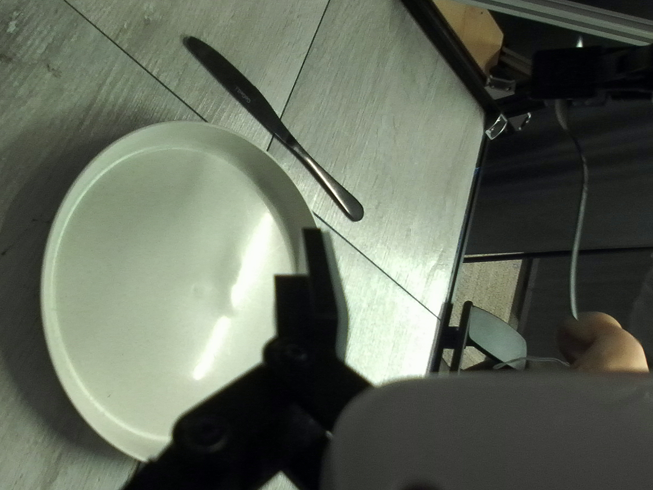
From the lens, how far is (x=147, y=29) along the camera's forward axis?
42.1cm

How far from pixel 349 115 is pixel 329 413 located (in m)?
0.527

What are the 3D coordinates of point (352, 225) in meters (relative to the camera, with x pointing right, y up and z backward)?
(0.025, 0.020, -0.576)

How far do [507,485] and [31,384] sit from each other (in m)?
0.339

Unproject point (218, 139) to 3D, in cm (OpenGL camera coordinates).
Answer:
(-8.7, 8.5, -44.0)

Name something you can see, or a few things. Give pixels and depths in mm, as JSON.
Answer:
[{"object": "plate", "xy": [169, 275], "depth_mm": 408}]

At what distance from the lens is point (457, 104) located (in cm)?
76.5

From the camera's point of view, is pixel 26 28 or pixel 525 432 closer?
pixel 525 432

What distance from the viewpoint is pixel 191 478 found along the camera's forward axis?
0.088 metres

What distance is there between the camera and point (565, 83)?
0.381 meters

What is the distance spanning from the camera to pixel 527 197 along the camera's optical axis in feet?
5.264

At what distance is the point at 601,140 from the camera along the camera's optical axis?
4.914 feet

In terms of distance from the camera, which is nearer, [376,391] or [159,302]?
[376,391]

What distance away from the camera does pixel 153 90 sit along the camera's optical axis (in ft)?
1.374

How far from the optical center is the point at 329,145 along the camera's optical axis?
56.3 centimetres

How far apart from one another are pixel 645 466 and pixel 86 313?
35.0 centimetres

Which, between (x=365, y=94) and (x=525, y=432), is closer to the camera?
(x=525, y=432)
